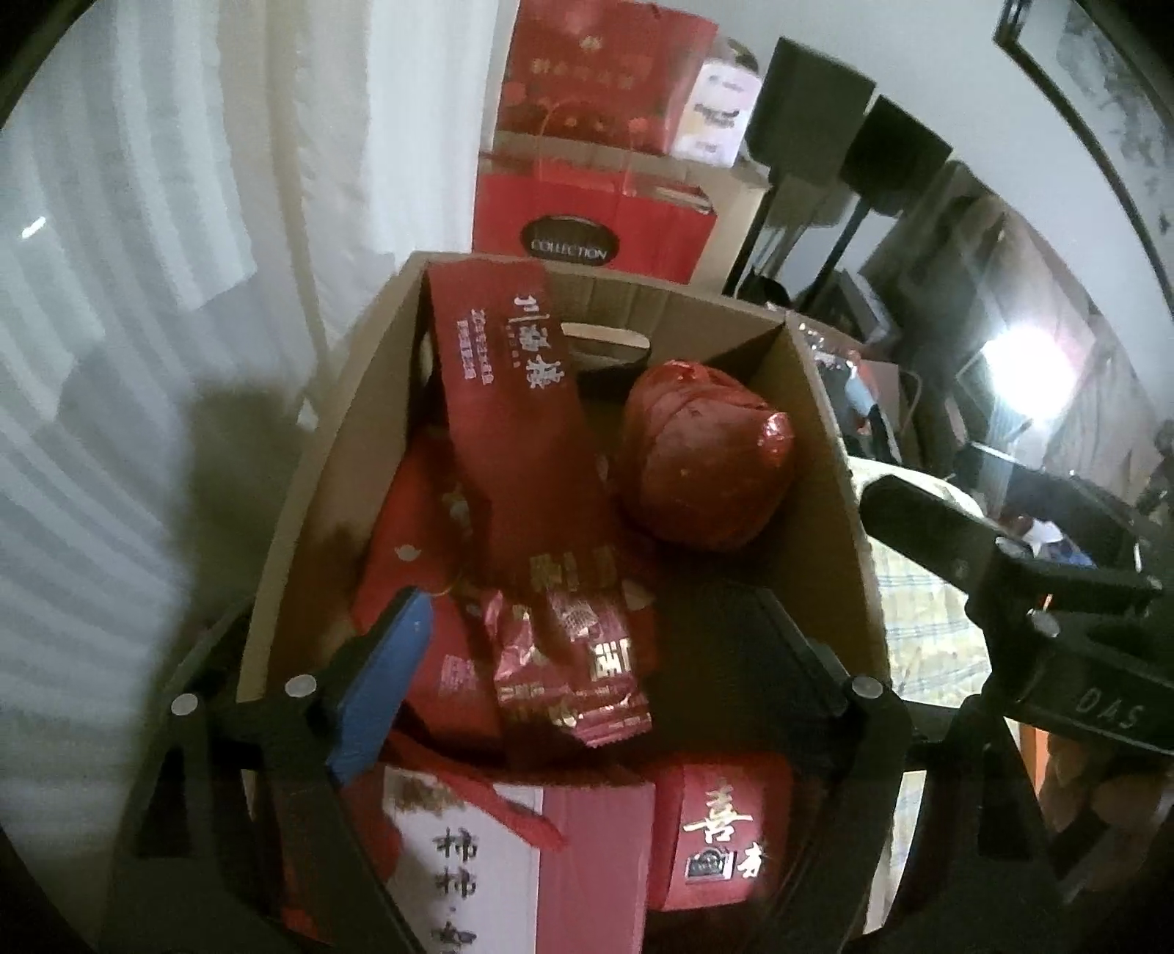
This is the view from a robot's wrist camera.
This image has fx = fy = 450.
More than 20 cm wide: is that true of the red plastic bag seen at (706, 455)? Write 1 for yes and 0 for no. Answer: 0
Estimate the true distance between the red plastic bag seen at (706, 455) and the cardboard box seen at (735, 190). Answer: 46.6 cm
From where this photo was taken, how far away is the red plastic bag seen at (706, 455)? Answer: 19.4 cm
